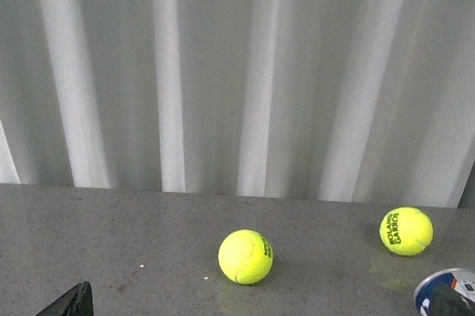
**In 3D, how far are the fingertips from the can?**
38.1 cm.

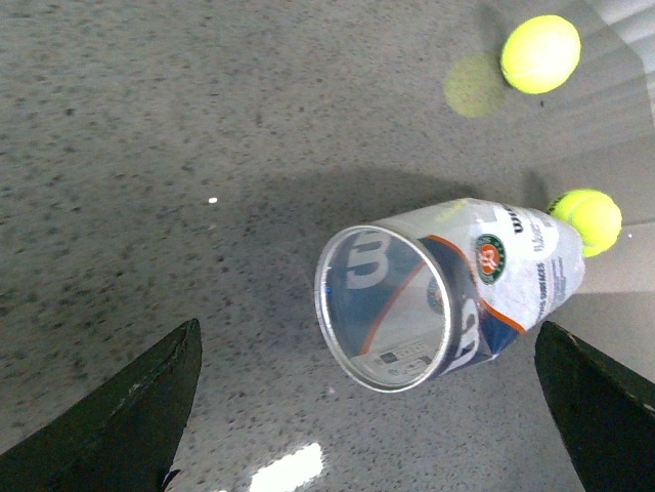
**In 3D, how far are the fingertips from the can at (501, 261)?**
13.9 cm.

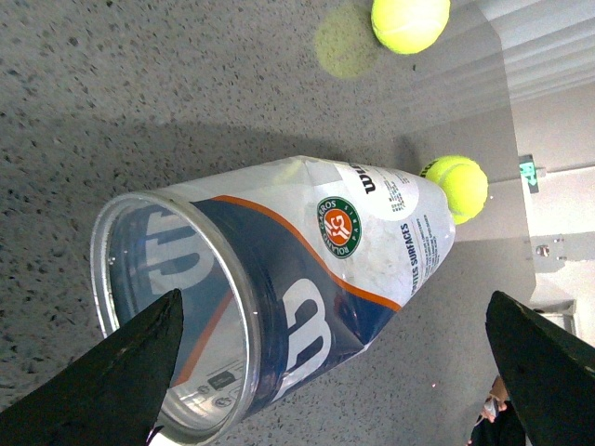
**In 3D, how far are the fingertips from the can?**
3.6 cm.

